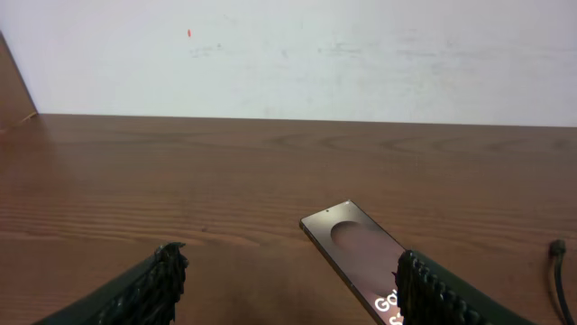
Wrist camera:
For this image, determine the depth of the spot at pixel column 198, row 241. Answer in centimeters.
32.4 cm.
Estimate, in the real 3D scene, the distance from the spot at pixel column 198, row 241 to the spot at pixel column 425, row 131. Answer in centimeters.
47.9 cm.
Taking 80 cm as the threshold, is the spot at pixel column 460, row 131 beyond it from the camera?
Nope.
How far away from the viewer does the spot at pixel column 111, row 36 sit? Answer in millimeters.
546 mm.
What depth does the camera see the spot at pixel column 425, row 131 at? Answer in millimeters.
585 mm.
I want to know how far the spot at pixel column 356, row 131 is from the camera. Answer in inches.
22.8 in.
